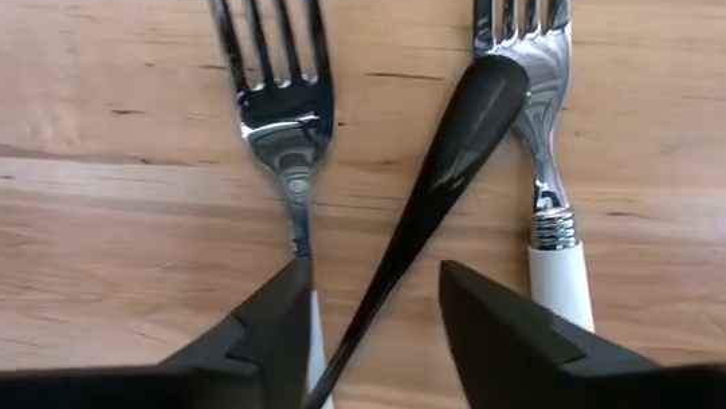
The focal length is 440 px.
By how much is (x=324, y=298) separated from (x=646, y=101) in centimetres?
9.8

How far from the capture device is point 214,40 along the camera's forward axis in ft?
0.356

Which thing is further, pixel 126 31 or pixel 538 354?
pixel 126 31

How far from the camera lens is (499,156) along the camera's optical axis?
114 mm

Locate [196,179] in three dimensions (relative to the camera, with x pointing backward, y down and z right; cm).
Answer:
(-11.4, -0.7, -4.5)

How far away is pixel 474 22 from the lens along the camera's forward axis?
0.106 metres

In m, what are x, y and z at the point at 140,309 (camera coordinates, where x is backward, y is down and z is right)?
(-0.120, 0.030, -0.063)

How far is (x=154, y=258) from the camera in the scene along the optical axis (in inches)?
4.63

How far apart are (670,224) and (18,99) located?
6.95 inches

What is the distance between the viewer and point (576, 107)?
0.370 ft

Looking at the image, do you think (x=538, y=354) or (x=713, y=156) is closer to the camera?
(x=538, y=354)

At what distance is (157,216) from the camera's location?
0.379ft

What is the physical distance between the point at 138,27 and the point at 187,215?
0.164 ft

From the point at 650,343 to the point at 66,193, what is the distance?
16.6 cm

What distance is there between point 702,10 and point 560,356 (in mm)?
101

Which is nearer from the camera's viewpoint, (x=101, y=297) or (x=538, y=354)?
(x=538, y=354)

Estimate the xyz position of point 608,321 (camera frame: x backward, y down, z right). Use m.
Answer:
(-0.122, 0.032, 0.068)

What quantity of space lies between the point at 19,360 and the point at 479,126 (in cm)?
14.4

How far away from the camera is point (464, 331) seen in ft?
0.295

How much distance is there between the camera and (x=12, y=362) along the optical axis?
0.401 ft

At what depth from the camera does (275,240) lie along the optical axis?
0.384 feet
